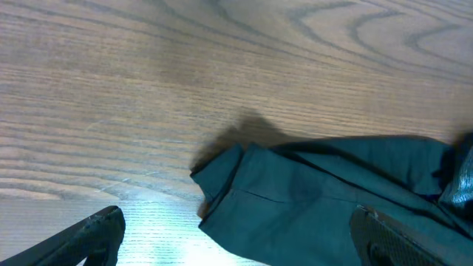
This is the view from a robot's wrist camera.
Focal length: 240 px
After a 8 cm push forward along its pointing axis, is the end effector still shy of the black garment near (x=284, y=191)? Yes.
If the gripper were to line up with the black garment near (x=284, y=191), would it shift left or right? Right.
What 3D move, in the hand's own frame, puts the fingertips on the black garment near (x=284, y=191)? Right by 5.9 cm, down by 12.6 cm, forward by 16.7 cm.
